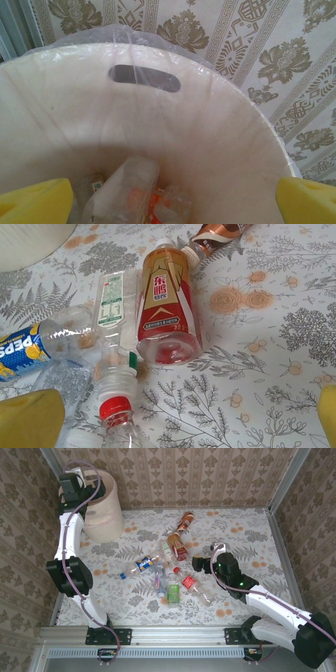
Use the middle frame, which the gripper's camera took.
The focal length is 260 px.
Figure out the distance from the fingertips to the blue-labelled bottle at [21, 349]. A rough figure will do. ~12 in.
